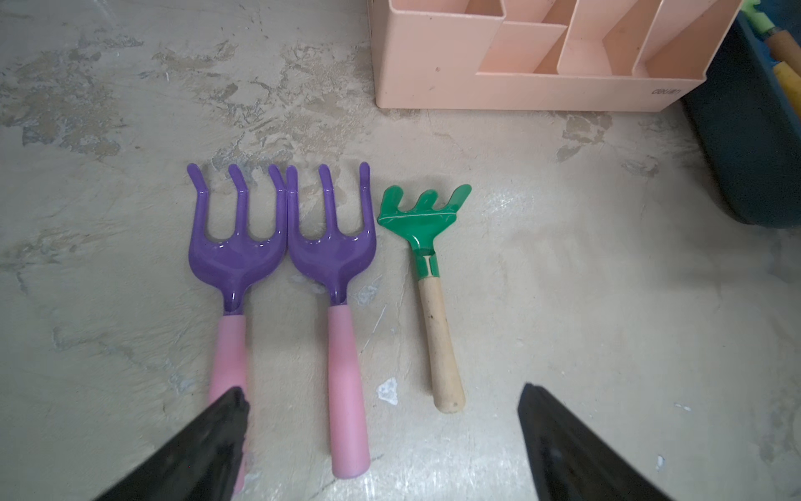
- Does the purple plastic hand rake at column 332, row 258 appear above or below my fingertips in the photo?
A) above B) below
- A
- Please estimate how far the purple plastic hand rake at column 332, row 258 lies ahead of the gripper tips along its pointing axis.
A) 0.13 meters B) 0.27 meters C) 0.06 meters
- A
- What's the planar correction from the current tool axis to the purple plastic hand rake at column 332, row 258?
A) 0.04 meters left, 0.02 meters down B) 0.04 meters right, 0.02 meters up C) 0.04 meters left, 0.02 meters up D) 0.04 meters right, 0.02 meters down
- A
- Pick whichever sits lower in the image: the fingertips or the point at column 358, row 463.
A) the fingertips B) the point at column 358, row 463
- B
